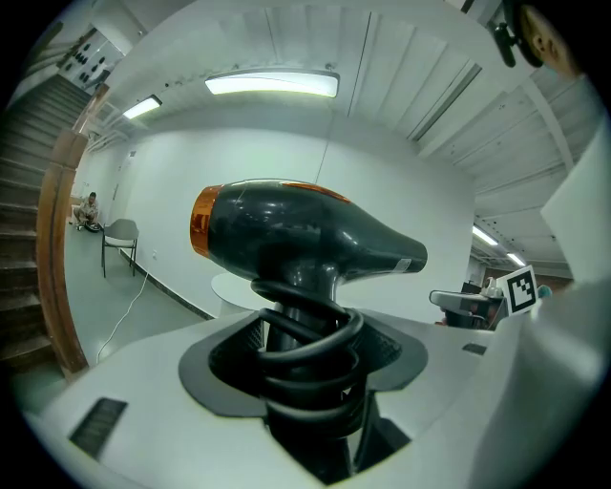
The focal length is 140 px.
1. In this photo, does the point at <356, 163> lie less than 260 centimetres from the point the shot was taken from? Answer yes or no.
yes
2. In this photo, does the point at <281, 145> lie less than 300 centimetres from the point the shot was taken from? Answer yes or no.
yes
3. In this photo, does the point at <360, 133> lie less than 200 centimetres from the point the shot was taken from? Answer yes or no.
yes
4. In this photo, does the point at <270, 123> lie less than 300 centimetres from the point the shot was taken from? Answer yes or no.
yes
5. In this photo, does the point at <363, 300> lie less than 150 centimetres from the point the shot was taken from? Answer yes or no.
yes
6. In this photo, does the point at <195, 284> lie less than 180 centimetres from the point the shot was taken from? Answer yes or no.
yes
